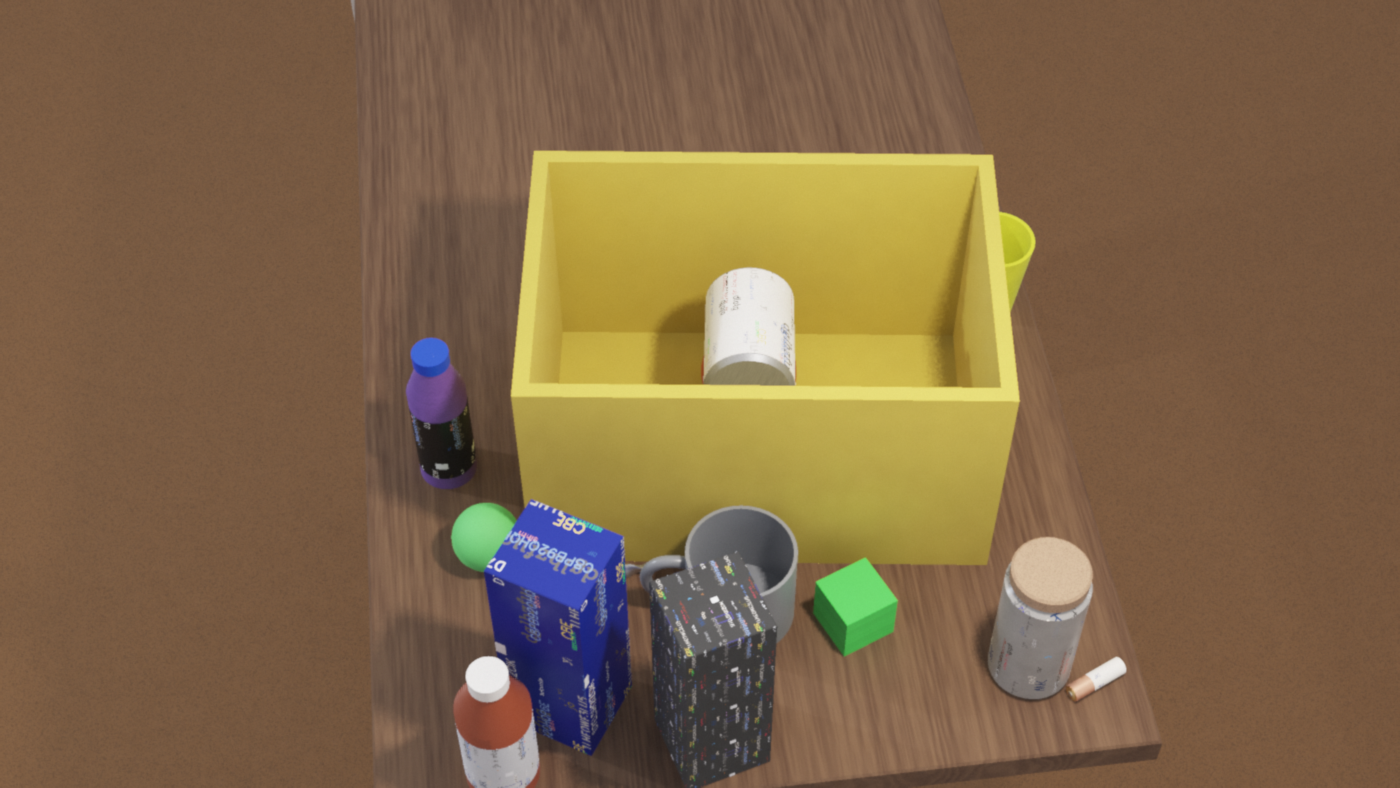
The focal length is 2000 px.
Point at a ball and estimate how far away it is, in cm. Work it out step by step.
Pixel: (481, 534)
Edge pixels: (460, 560), (496, 505)
Size in the image = √((496 − 460)² + (560 − 505)²) = 66 px
Real size ≈ 5.4 cm
Depth = focal length × real size / size in the image = 2000 × 5.4 / 66 = 163.6 cm
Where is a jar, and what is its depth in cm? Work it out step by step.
Pixel: (1040, 617)
Edge pixels: (998, 607), (1082, 628)
Size in the image = √((1082 − 998)² + (628 − 607)²) = 87 px
Real size ≈ 6.5 cm
Depth = focal length × real size / size in the image = 2000 × 6.5 / 87 = 149.4 cm
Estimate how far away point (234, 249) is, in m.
3.123
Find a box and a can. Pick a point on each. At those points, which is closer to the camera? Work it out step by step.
Box: at (563, 621), depth ≈ 140.9 cm
Can: at (749, 330), depth ≈ 160.4 cm
Compare the depths: 140.9 < 160.4
Closer: box
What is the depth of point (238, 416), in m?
2.917
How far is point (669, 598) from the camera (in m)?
1.409
